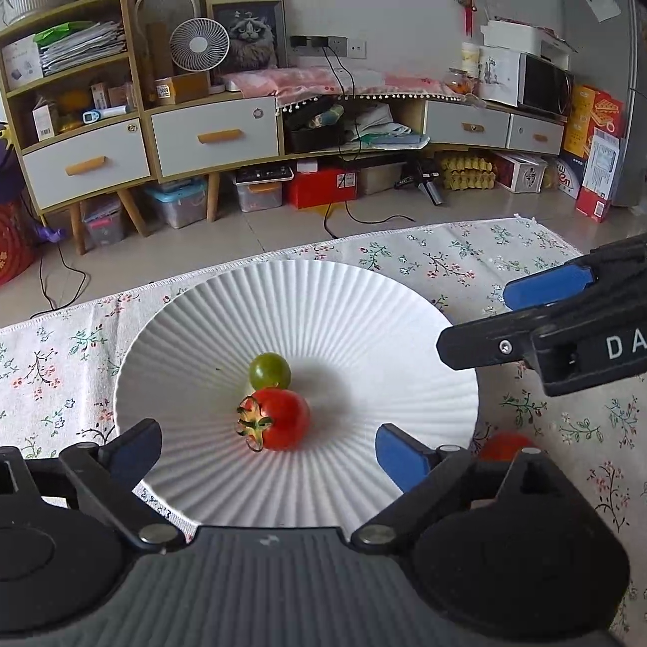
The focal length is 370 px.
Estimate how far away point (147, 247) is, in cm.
106.8
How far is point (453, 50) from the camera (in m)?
1.063
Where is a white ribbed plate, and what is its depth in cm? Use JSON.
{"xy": [379, 318], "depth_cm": 25.1}
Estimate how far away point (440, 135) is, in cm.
108.7
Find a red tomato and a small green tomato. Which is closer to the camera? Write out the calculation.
Red tomato: at (279, 425), depth ≈ 19.0 cm
Small green tomato: at (270, 371), depth ≈ 22.5 cm
Compare the depths: 19.0 < 22.5
Closer to the camera: red tomato
